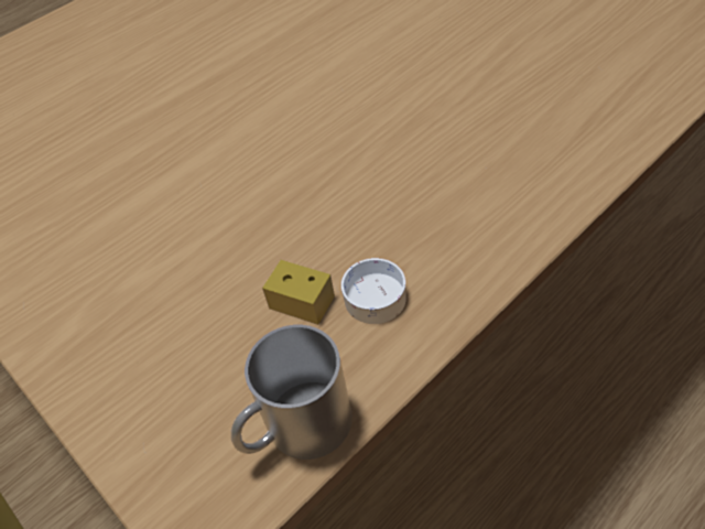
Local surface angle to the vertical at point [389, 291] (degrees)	90 deg
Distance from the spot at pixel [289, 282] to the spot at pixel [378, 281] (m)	0.11 metres
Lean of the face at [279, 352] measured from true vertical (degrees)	0 deg
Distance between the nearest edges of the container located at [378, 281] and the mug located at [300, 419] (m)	0.09 metres
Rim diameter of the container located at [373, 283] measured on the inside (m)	0.07 metres
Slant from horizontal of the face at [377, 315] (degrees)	89 deg
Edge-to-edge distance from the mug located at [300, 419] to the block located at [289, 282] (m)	0.07 metres
